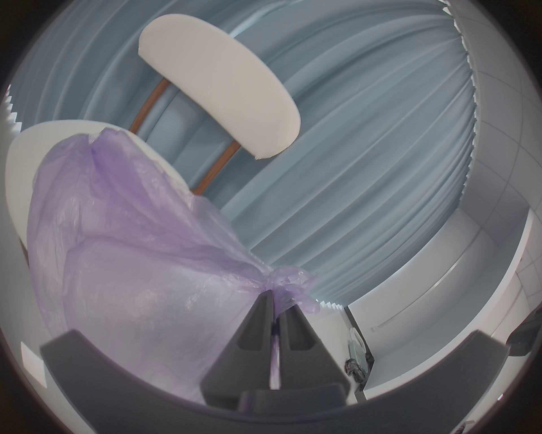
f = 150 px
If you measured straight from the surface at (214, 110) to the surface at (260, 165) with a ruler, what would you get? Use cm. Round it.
21 cm

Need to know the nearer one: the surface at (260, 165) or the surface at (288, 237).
The surface at (260, 165)

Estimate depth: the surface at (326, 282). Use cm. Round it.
120 cm

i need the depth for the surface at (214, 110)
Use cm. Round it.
30 cm

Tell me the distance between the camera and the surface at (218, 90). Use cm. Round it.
26 cm

